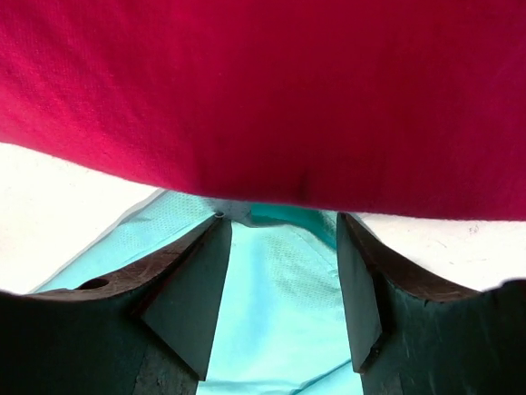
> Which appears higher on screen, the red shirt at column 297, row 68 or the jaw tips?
the red shirt at column 297, row 68
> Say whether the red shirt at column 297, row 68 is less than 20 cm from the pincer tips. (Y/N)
Y
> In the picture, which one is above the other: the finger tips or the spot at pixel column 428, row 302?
the finger tips
